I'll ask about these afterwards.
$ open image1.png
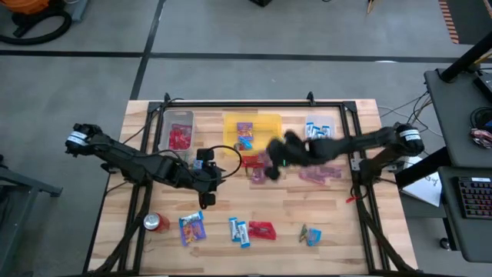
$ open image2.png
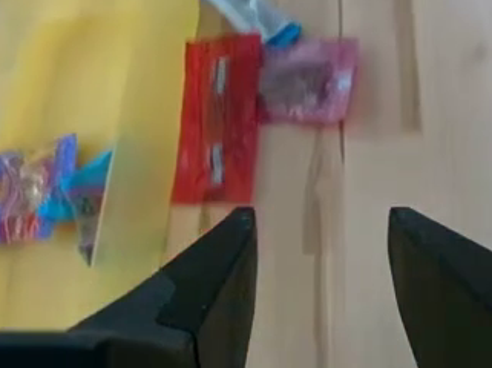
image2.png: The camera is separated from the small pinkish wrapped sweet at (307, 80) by 11.6 inches.
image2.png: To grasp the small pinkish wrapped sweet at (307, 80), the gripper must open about 2.3 inches.
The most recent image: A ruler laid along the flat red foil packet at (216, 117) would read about 4.3 inches.
